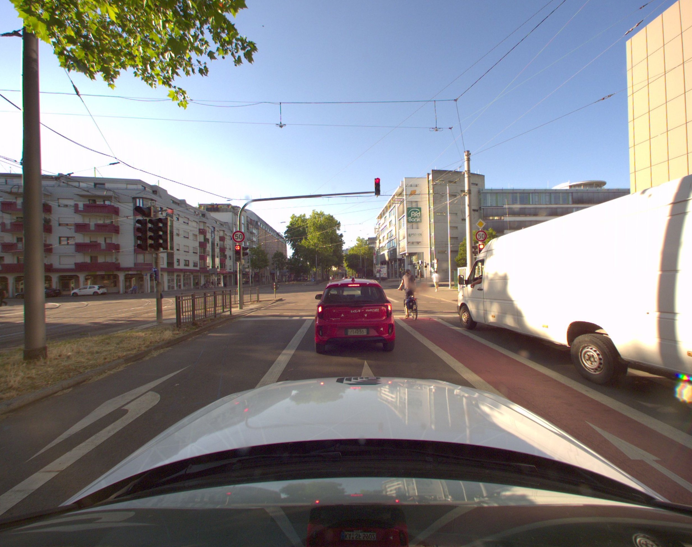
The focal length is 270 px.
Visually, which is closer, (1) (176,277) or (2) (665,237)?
(2) (665,237)

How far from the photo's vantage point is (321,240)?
6373cm

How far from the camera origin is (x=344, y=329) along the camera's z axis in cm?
507

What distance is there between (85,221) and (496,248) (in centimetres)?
5510

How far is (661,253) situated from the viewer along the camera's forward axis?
2904 mm

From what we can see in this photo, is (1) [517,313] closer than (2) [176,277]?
Yes

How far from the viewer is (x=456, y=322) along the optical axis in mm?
8759

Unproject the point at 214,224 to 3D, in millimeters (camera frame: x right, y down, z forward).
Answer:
(-32372, -11882, 68565)

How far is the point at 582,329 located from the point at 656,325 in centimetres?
143

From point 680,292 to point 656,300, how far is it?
230 mm

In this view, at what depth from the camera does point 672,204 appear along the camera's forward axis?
2.88 metres

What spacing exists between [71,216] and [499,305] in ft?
186

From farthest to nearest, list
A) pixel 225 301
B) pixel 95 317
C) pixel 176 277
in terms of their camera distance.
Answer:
pixel 176 277, pixel 95 317, pixel 225 301

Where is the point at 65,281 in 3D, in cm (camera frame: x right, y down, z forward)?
(-4380, 130, 4398)

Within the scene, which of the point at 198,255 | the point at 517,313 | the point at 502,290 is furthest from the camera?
the point at 198,255

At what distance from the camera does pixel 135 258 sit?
137ft

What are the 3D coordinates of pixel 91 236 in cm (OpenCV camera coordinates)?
(-3755, -533, 4149)

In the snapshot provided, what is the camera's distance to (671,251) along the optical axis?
2.82m

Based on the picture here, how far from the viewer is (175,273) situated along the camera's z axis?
165ft

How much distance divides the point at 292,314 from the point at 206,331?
3811 mm

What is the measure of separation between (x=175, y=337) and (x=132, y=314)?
10.0 meters

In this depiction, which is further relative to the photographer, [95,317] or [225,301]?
[95,317]

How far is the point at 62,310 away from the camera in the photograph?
57.9ft
